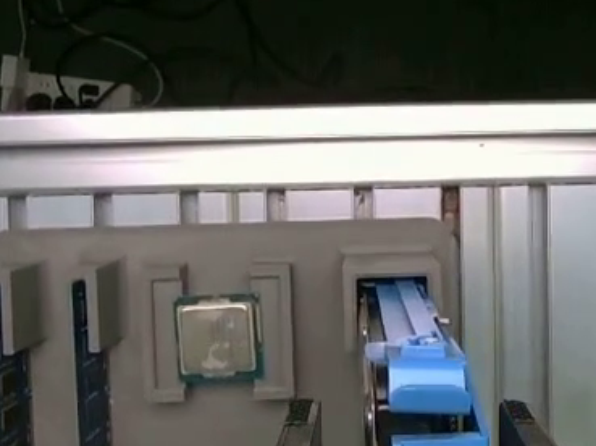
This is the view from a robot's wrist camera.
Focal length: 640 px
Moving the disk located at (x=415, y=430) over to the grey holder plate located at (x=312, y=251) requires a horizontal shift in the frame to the left.
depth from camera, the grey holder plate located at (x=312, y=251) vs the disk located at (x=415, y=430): farther
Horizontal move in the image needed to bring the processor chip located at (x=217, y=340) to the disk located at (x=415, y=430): right.
